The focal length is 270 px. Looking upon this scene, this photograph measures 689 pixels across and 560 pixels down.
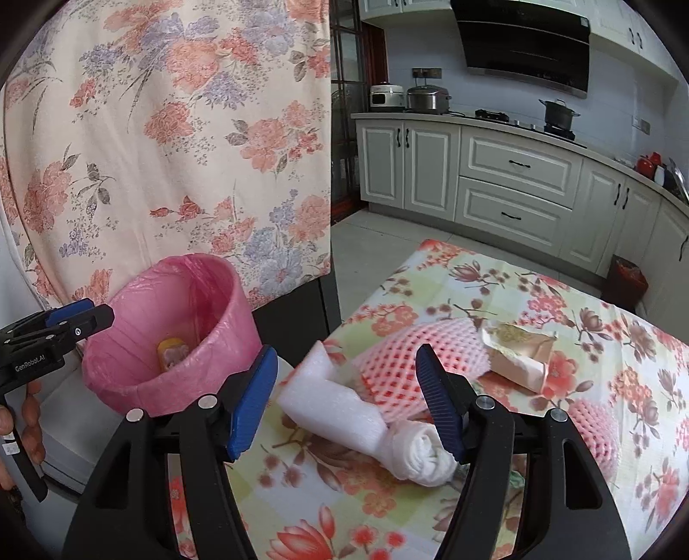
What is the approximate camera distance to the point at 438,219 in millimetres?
1703

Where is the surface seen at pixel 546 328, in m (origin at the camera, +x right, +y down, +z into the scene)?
(0.262, 0.057, 0.272)

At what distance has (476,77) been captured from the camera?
4.345 ft

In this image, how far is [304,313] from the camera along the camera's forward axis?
772 mm

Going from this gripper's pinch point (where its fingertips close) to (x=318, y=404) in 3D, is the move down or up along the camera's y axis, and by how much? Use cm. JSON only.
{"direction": "down", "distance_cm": 5.1}

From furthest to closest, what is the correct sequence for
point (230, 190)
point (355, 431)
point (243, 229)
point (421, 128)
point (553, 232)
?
1. point (421, 128)
2. point (553, 232)
3. point (243, 229)
4. point (230, 190)
5. point (355, 431)

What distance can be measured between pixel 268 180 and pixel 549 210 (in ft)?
4.870

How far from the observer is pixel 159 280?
0.339 meters

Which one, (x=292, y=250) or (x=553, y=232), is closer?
(x=292, y=250)

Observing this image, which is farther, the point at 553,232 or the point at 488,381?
the point at 553,232

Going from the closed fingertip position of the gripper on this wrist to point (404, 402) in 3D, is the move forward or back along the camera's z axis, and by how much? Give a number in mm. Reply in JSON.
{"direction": "forward", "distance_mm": 58}

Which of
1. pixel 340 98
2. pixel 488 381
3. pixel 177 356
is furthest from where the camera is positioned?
pixel 340 98

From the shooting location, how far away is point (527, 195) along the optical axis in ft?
3.937

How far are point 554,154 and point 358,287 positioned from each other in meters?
1.333

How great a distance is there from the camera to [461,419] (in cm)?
6.8

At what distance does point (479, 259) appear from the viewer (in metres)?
0.400

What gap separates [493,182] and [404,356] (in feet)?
4.981

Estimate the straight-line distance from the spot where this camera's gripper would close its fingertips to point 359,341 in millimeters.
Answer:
172

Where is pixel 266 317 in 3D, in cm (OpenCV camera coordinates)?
(-20.1, 8.2, 65.0)

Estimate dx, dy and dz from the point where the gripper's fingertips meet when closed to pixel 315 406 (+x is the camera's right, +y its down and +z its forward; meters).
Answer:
(-0.023, 0.053, 0.051)

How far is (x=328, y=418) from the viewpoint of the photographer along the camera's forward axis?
6.78 inches

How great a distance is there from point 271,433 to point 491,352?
0.226 metres

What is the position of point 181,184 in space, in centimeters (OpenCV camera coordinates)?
(-27.2, -16.6, 35.6)

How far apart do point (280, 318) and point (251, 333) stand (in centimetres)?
42.3

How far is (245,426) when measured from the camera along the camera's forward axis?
74 millimetres

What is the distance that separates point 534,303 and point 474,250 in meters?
1.360

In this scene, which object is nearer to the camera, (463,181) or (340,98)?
(463,181)
